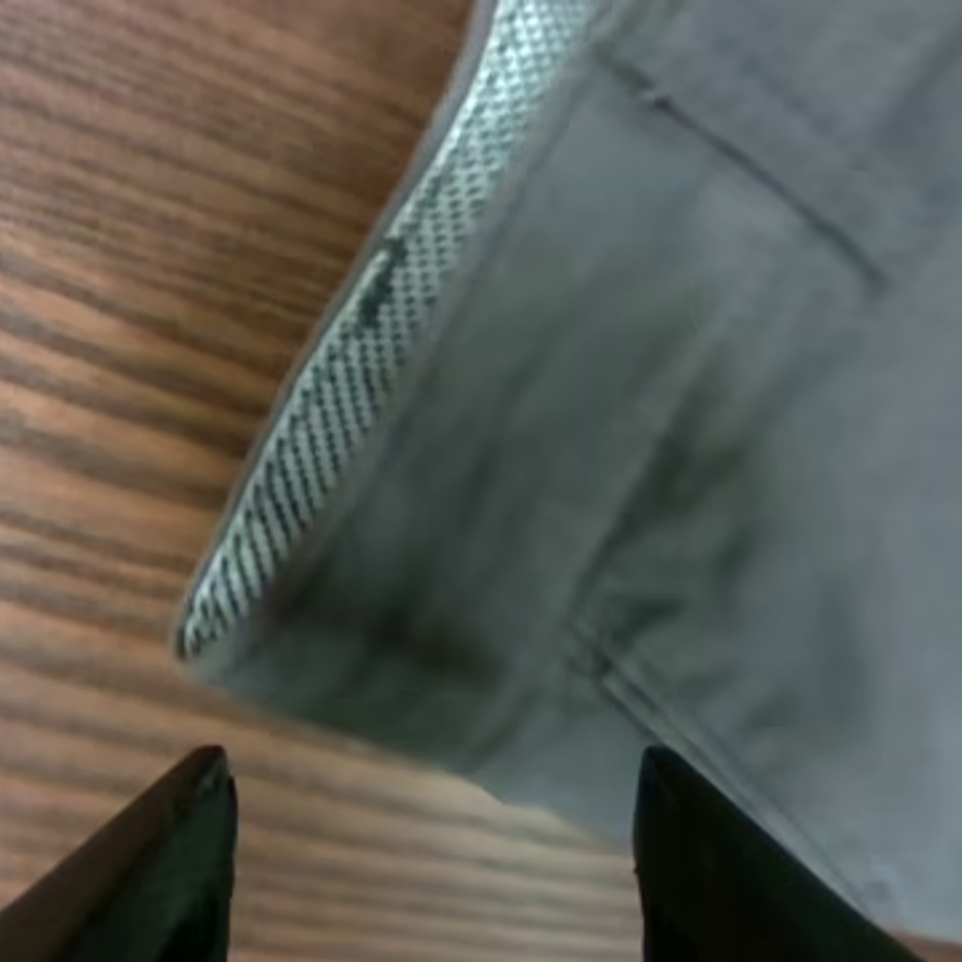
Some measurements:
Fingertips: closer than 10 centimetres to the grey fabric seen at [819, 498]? Yes
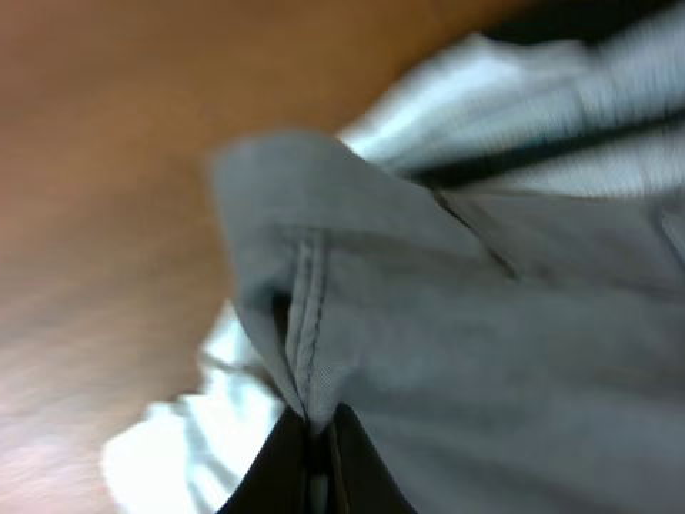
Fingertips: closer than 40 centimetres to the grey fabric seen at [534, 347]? Yes
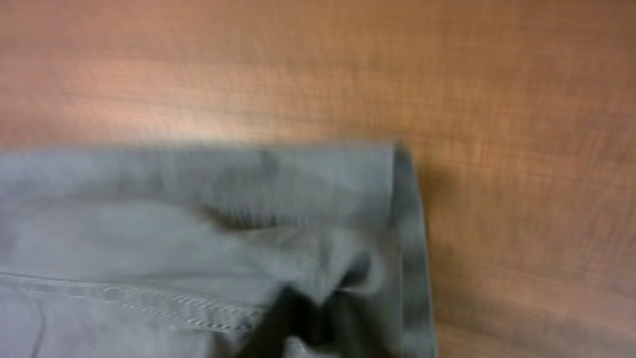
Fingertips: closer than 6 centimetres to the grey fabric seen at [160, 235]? No
